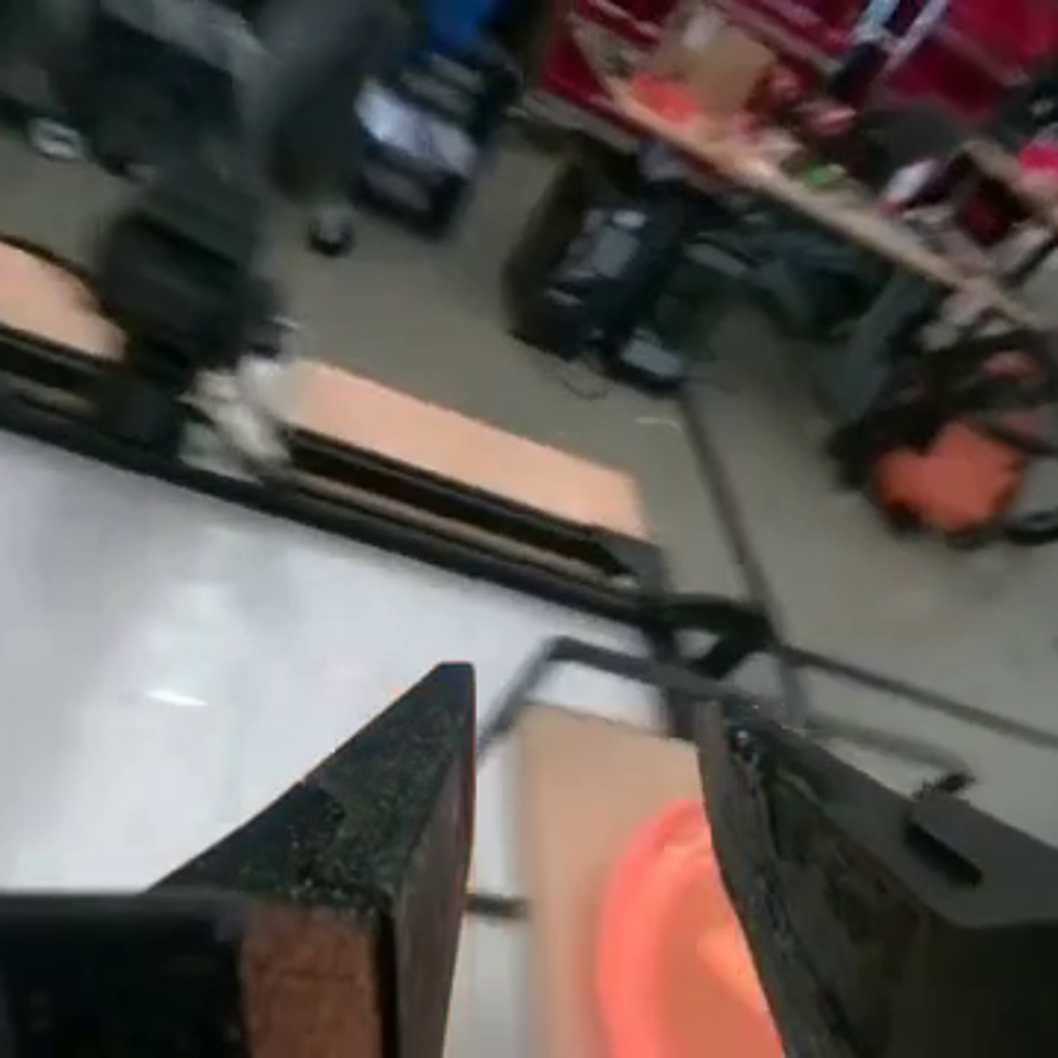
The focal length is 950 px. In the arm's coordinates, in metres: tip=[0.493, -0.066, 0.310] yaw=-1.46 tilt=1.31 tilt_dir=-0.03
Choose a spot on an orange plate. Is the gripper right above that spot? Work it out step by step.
Orange plate: at (668, 912)
Spot straight below the gripper: below the image
Gap right in the image ≈ 0.130 m
Gap up in the image ≈ 0.088 m
Image right, in the arm's axes = (cos(yaw), sin(yaw)) = (cos(-1.46), sin(-1.46)) = (0.111, -0.994)
Image up, in the arm's axes = (-sin(yaw), cos(yaw)) = (0.994, 0.111)
Move = gap right × image right + gap up × image up = 0.130 × (0.111, -0.994) + 0.088 × (0.994, 0.111) = (0.102, -0.119) m
Target = tip + move = (0.493, -0.066) + (0.102, -0.119) = (0.595, -0.185) m
Length of the move = √(0.102² + (-0.119)²) = 0.157 m
Lined up (within 0.02 m)? 0.157 ≥ 0.02, so no
